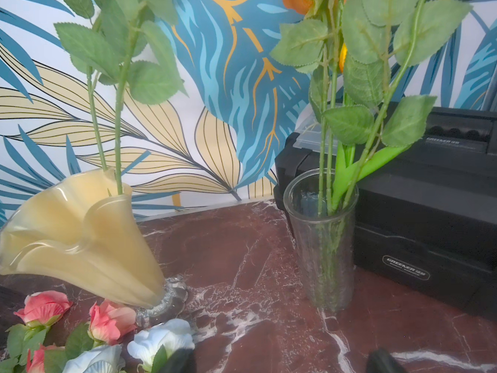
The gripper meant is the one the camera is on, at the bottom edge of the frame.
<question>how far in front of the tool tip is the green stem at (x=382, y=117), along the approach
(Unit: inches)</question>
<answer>Estimated 6.5in.</answer>
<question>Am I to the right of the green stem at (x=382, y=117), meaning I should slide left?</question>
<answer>no</answer>
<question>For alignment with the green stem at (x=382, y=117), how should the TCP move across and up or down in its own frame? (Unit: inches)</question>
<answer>It's 3.4in to the right and 2.5in up in the gripper's frame.</answer>
